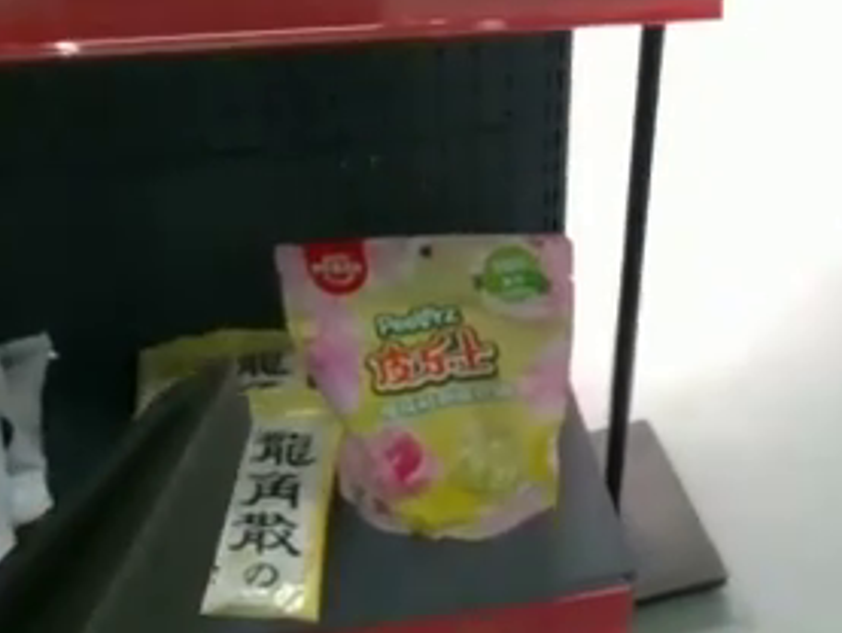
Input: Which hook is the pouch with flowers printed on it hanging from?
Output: The flowered pouch isn't hanging from a hook; it is standing on the shelf.
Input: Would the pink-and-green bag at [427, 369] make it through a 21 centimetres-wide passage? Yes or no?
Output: yes
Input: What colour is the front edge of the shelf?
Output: The front edge of the shelf is red.
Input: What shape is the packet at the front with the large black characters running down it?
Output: It is a long, narrow rectangle.
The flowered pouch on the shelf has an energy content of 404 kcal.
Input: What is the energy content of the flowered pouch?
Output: 404 kcal
